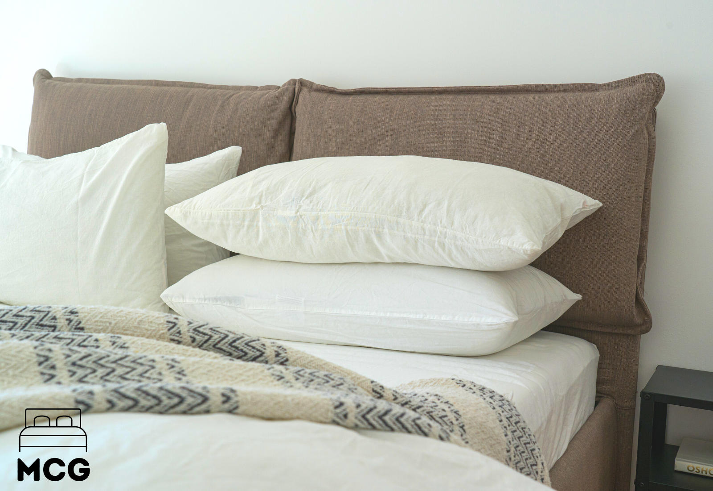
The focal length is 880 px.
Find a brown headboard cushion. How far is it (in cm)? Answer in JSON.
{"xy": [528, 145], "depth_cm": 176.7}
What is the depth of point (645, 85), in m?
1.702
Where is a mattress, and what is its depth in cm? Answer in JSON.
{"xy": [506, 372], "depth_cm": 141.8}
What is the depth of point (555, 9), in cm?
189.4
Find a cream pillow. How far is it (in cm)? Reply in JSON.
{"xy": [387, 213], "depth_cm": 148.9}
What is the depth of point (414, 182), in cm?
151.5
